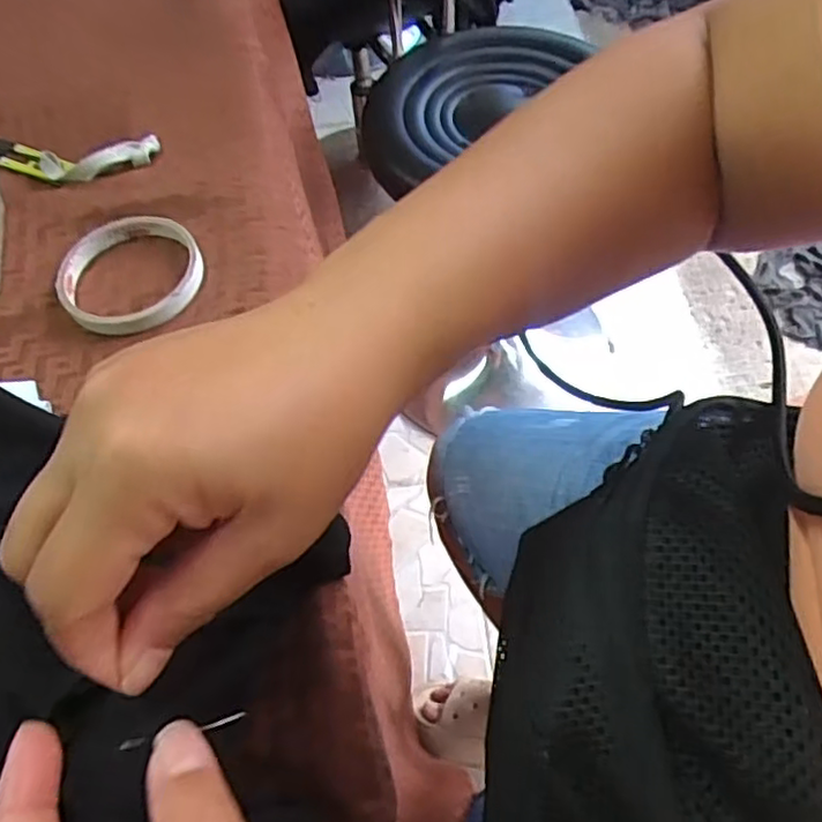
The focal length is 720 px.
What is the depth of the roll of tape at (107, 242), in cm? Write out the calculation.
Endpoints: (55, 276), (204, 275)
Real size ≈ 9.0 cm
Apparent size = √((204 − 55)² + (276 − 275)²) = 149 px
Depth = focal length × real size / apparent size = 720 × 9.0 / 149 = 43.5 cm
